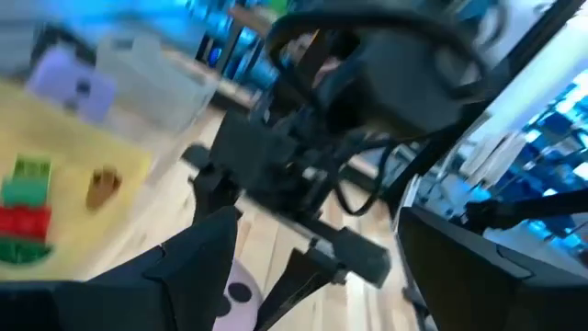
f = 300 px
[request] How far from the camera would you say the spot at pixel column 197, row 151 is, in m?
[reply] 0.244
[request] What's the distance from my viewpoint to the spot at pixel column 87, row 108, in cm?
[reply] 38.5
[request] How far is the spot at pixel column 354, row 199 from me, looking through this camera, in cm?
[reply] 70.7
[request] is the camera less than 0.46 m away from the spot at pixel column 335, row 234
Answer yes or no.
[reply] Yes
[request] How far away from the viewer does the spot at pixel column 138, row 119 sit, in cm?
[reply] 52.5
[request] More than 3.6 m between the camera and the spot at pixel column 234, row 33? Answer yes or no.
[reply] No
